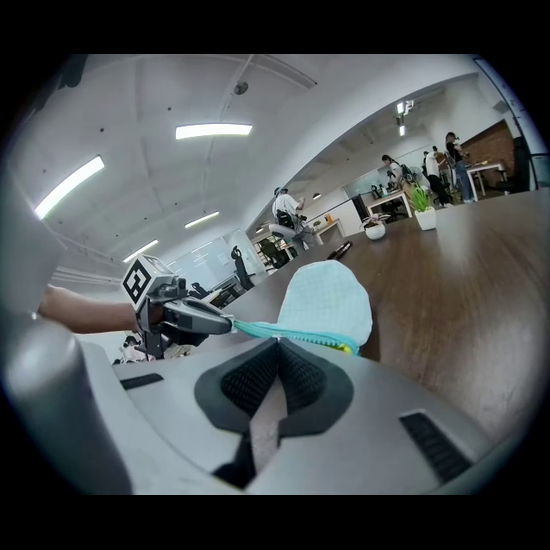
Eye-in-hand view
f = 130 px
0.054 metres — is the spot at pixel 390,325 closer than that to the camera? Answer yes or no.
no

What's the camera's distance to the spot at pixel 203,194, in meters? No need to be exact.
approximately 3.7 metres

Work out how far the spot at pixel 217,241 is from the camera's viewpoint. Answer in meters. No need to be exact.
approximately 5.2 metres

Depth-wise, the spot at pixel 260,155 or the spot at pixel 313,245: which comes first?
the spot at pixel 313,245

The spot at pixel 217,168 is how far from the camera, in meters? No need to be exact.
approximately 2.9 metres

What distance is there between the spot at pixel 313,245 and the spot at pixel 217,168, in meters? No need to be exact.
approximately 3.5 metres

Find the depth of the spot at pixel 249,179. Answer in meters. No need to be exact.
approximately 3.7 metres

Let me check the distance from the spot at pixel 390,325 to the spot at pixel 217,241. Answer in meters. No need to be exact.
approximately 5.8 metres

